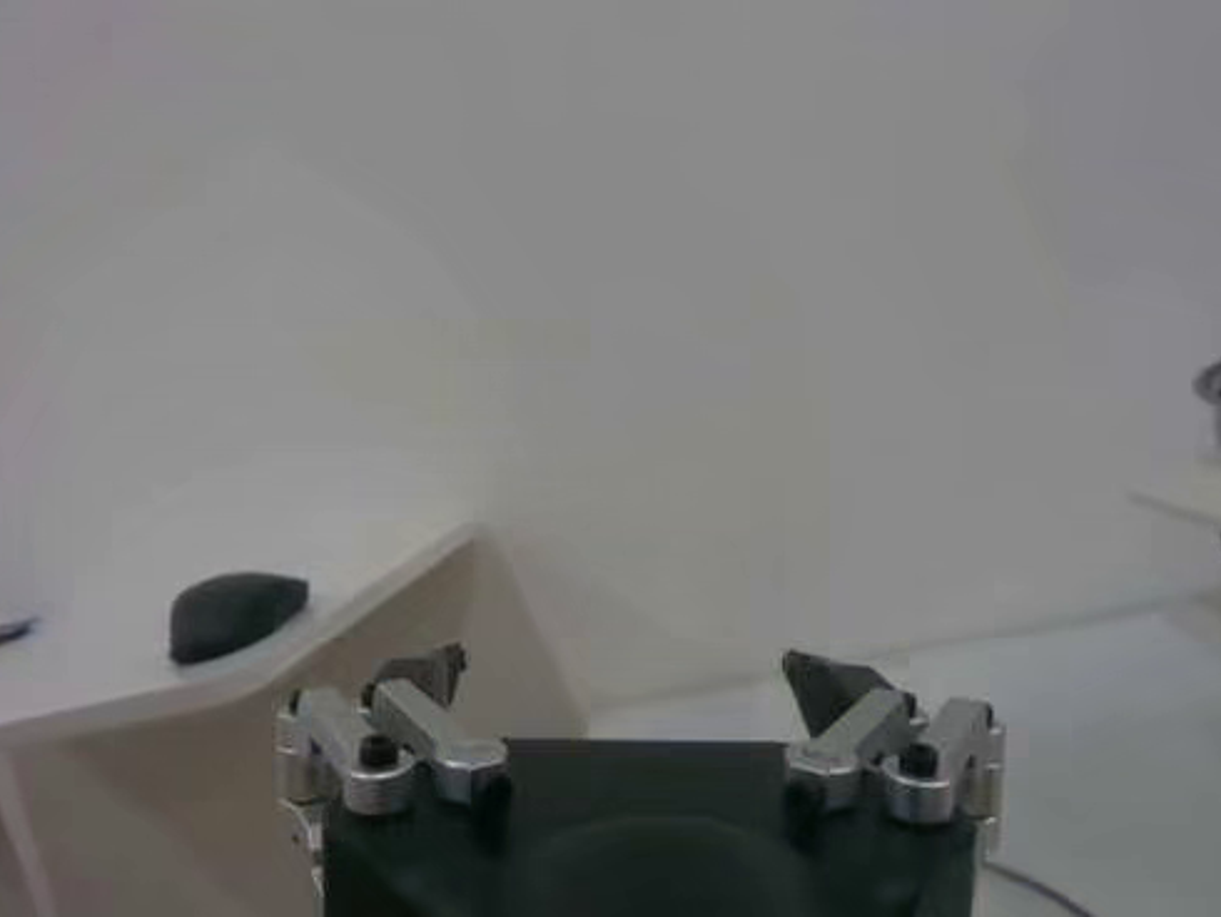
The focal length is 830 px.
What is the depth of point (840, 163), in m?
0.63
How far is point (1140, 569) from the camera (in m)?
0.64
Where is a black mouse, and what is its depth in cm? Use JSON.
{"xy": [232, 609], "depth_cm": 47.6}
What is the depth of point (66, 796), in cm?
91.2
